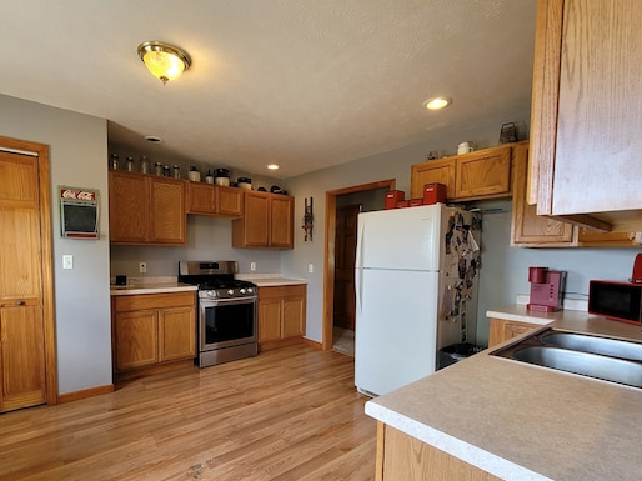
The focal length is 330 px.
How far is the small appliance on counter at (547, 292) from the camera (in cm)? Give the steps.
Opposite edges: (547, 267), (547, 311)
Real size ≈ 33.0 cm
Apparent size = 311 − 267 = 44 px
Depth = focal length × real size / apparent size = 330 × 33.0 / 44 = 247.5 cm
